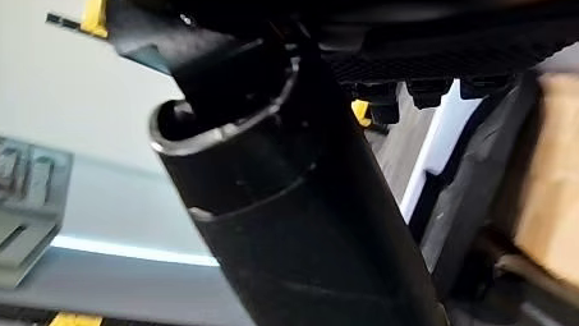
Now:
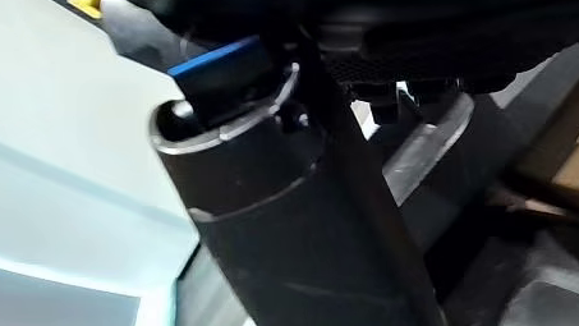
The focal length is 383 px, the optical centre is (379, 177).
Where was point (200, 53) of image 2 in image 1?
on the gripper
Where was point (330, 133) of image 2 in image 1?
on the gripper
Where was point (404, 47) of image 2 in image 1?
on the gripper
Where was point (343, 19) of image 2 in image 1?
on the gripper
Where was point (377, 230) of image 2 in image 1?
on the gripper
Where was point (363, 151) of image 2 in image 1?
on the gripper
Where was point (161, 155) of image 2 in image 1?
on the gripper
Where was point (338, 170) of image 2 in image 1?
on the gripper
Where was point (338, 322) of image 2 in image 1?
on the gripper
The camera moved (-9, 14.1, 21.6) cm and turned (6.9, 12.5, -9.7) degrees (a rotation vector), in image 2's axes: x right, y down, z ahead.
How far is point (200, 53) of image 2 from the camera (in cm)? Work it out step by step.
Match in image 1: it moves with the camera, so can't triangulate
Depth ~ 6.0 cm
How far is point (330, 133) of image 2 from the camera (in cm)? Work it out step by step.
Match in image 1: it moves with the camera, so can't triangulate
Depth ~ 6.6 cm
